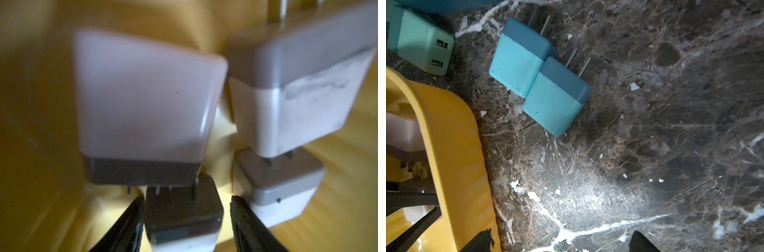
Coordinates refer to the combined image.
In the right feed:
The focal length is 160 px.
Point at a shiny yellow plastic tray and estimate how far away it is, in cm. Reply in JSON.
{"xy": [449, 137], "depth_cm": 11.9}
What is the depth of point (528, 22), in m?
0.146
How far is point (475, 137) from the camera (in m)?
0.157
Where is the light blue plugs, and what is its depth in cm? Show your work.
Pixel: (516, 64)
Edges: (501, 33), (543, 63)
Apparent size = √((543 − 501)² + (63 − 33)²) = 52 px
Physical size ≈ 4.0 cm
Depth = focal length × physical size ÷ apparent size = 160 × 4.0 ÷ 52 = 12.3 cm
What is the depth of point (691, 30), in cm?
11.8
